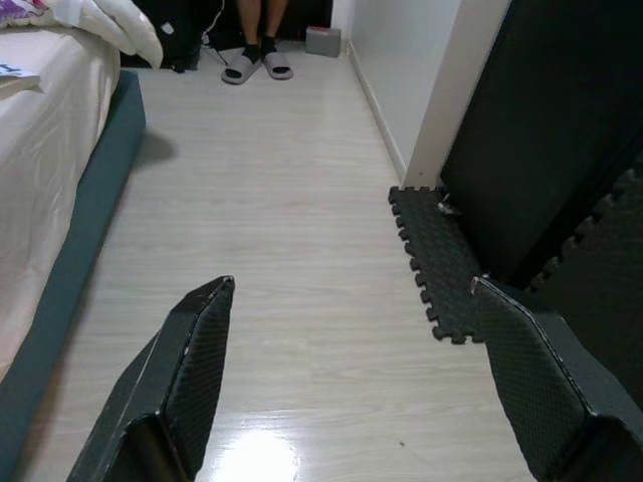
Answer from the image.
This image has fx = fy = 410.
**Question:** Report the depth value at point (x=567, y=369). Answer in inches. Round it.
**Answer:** Roughly 3 in from the viewpoint.

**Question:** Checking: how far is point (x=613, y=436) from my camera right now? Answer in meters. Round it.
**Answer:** About 0.06 m.

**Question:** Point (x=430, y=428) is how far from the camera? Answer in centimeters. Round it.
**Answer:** 85 cm or so.

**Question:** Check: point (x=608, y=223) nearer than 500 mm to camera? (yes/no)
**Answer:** No

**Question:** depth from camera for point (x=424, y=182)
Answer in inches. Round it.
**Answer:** 54 in, roughly.

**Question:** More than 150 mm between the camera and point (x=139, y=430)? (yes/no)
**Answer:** No

